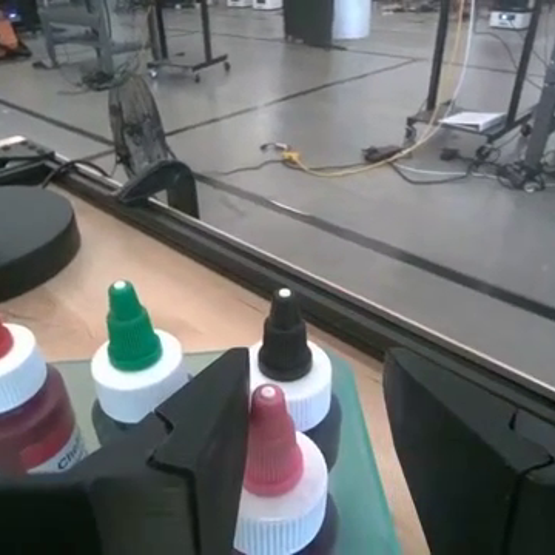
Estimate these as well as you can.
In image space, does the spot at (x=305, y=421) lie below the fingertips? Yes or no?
yes
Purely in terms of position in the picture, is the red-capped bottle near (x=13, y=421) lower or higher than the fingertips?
lower
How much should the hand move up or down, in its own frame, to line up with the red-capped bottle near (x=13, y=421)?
down 3.8 centimeters
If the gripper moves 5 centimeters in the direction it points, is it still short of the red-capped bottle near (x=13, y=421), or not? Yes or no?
no
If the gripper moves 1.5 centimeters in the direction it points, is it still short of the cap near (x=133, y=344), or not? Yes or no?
yes
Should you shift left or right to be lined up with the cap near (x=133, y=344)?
left
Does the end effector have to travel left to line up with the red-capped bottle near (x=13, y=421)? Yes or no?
yes
